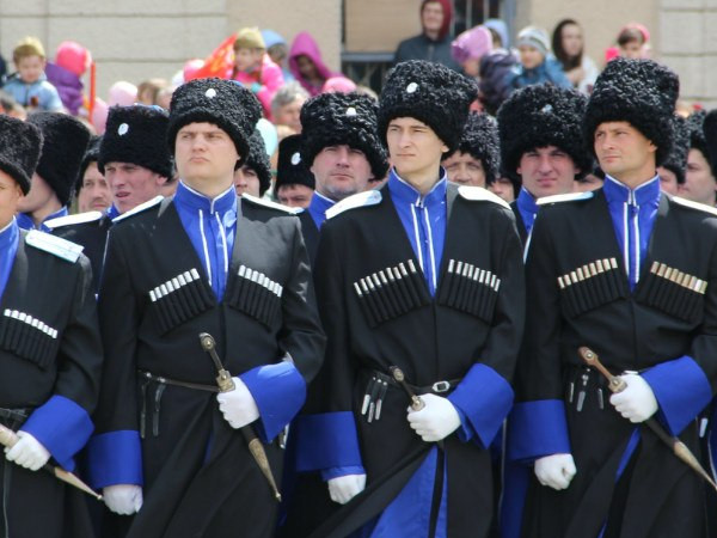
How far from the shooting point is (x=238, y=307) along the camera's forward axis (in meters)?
13.2

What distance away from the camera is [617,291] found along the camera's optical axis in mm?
13509

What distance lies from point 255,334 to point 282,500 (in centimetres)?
82

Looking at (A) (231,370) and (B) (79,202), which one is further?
(B) (79,202)

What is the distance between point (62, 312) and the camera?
13053mm

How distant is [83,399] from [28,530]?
442 mm

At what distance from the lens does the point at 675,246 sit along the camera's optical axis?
13.6m

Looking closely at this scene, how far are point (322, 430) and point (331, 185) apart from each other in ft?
7.38

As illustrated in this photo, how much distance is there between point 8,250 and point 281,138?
653 centimetres

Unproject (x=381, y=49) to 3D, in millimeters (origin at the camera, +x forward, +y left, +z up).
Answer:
(33739, -178, 1674)

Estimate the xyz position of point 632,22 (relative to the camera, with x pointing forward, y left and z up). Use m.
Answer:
(33.67, -2.09, 1.88)

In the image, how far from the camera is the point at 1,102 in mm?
24212

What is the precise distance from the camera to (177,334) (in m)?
13.2

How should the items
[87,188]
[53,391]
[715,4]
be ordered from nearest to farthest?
[53,391] → [87,188] → [715,4]

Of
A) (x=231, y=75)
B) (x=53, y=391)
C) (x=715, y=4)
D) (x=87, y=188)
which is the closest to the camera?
(x=53, y=391)

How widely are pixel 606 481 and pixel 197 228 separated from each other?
145 cm

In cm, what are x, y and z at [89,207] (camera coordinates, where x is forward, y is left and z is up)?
(1720, 105, 24)

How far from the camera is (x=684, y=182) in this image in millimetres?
17020

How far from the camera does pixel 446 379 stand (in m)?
13.4

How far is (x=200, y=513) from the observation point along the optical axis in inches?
512

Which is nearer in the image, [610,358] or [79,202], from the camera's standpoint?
[610,358]

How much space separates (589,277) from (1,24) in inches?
725
